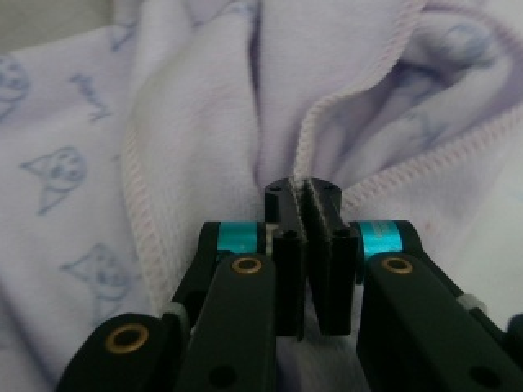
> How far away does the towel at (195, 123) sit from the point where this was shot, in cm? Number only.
11.5
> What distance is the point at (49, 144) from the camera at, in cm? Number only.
13.8
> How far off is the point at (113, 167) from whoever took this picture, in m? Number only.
0.131
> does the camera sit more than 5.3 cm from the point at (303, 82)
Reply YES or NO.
YES.
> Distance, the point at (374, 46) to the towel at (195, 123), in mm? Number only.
70
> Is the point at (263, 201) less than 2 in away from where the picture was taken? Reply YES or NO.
NO.
